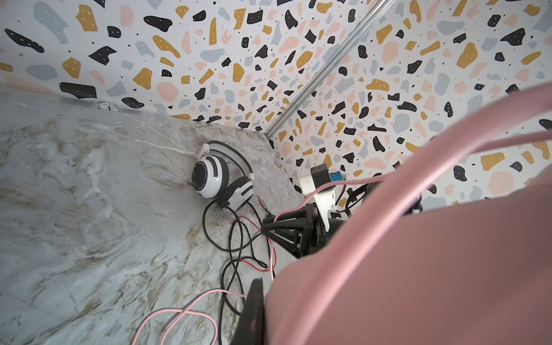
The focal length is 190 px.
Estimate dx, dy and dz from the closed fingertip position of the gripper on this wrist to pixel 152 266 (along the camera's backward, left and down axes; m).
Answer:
(-0.254, 0.215, 0.092)

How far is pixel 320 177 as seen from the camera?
28.1 cm

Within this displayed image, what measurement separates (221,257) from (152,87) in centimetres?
43.8

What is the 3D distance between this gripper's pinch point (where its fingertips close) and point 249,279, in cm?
41.3

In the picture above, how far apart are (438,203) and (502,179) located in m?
0.156

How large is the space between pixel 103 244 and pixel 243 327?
371mm

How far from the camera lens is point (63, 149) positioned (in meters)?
0.348

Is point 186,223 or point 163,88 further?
point 163,88

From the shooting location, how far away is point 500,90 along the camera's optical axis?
53.8 centimetres

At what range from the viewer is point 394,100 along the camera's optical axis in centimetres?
67.3

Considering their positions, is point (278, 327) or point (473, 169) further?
point (473, 169)

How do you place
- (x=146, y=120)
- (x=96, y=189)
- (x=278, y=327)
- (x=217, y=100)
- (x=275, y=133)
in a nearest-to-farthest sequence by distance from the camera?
(x=278, y=327) → (x=96, y=189) → (x=146, y=120) → (x=217, y=100) → (x=275, y=133)

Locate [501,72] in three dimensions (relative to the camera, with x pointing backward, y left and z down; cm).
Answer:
(-53.4, -62.9, -28.1)

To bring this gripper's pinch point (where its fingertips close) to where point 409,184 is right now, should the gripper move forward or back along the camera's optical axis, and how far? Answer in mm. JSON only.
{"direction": "back", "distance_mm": 37}

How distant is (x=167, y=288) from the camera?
1.137 ft

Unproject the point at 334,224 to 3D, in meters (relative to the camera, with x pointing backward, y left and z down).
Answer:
(-0.313, -0.099, 0.064)

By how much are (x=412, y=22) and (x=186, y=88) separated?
0.735 meters

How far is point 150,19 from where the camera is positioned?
385 mm

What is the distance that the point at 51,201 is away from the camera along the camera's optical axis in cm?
30.3

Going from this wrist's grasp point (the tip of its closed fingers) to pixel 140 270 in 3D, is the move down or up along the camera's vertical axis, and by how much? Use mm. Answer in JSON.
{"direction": "down", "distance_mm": 91}

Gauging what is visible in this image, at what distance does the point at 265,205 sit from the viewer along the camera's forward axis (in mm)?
642

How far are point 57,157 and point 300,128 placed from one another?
756 millimetres

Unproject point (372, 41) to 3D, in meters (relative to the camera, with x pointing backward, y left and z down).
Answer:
(-0.687, -0.354, -0.465)

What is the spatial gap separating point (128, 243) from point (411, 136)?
82.8 centimetres

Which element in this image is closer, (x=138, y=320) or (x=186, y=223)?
(x=138, y=320)

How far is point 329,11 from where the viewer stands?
22.75 inches

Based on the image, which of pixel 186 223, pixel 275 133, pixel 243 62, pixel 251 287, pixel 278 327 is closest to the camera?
pixel 278 327
